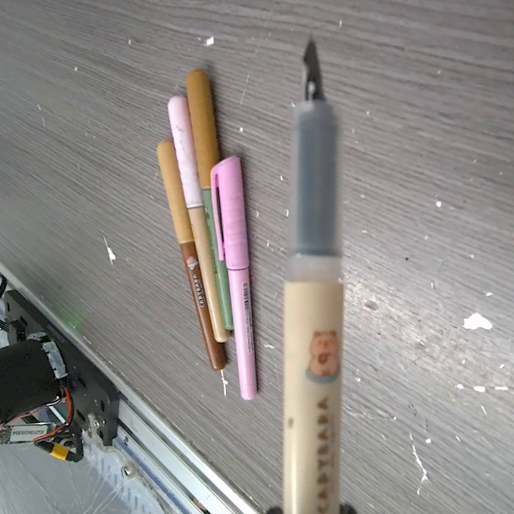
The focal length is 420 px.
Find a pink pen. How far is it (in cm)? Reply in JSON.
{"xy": [226, 172], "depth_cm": 22.7}
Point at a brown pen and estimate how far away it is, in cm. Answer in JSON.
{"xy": [168, 158], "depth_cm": 25.4}
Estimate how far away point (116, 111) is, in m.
0.290
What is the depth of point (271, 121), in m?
0.218
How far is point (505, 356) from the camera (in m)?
0.174
